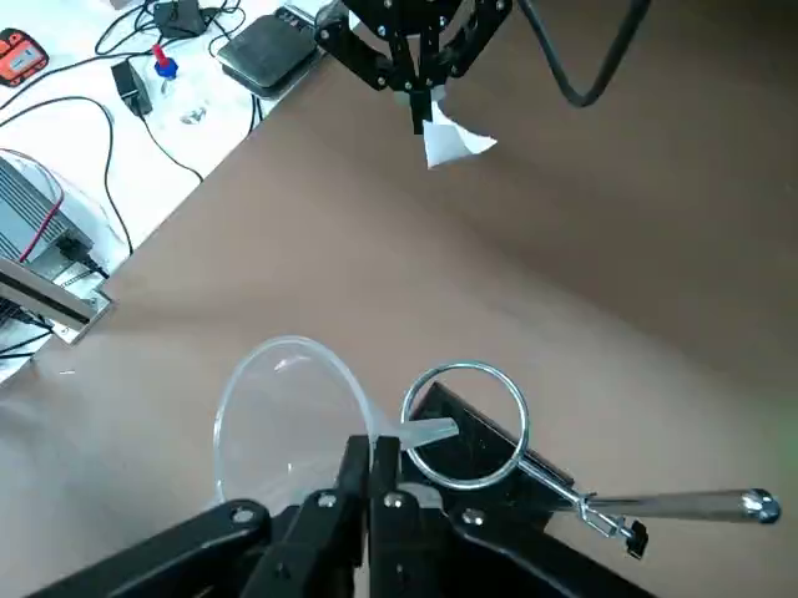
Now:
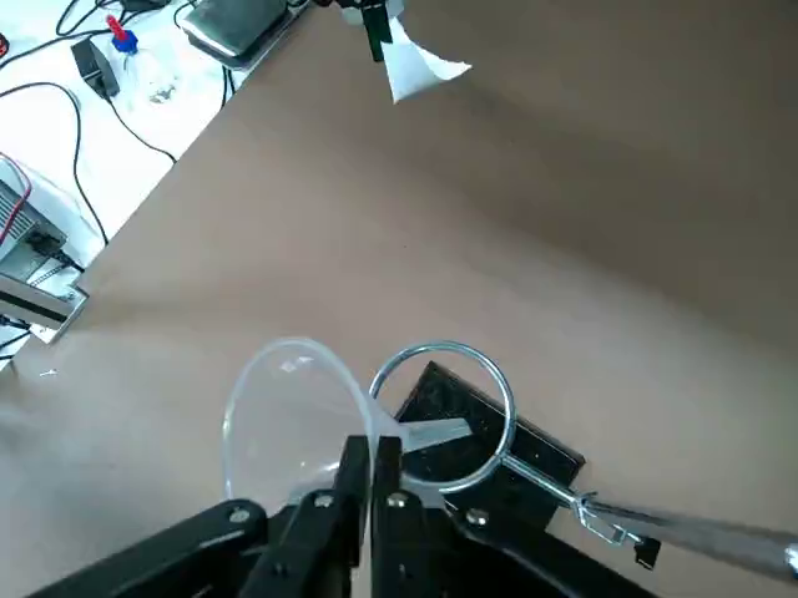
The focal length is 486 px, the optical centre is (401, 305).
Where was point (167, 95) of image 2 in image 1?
[198, 117]
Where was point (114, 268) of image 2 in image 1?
[137, 276]
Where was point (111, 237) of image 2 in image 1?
[136, 247]
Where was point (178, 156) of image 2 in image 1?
[205, 175]
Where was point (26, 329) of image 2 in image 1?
[49, 329]
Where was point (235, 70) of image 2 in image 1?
[263, 99]
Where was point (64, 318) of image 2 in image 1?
[86, 320]
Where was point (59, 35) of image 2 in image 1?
[97, 54]
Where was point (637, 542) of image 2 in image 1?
[628, 537]
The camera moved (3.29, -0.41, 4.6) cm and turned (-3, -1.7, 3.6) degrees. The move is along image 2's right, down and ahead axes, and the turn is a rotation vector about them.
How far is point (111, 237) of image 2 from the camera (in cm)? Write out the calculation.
Match in image 1: (136, 247)
Lens distortion: small
Corrected for the turn = (136, 247) rotated by (3, 1.7, -3.6) degrees = (149, 238)
Shift in x = 149 − 111 = 38 px
Pixels from centre = 149 − 401 = -252 px
Depth = (focal length × move right − pixels from centre × move ahead) / shift = (486 × 3.29 − (-252) × 4.6) / 38 = (1598.94 − (-1159.2)) / 38 = 2758.14 / 38 = 72.6 cm
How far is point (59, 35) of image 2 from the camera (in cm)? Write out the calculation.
Match in image 1: (97, 54)
Lens distortion: small
Corrected for the turn = (97, 54) rotated by (3, 1.7, -3.6) degrees = (93, 46)
Shift in x = 93 − 59 = 34 px
Pixels from centre = 93 − 401 = -308 px
Depth = (focal length × move right − pixels from centre × move ahead) / shift = (486 × 3.29 − (-308) × 4.6) / 34 = (1598.94 − (-1416.8)) / 34 = 3015.74 / 34 = 88.7 cm
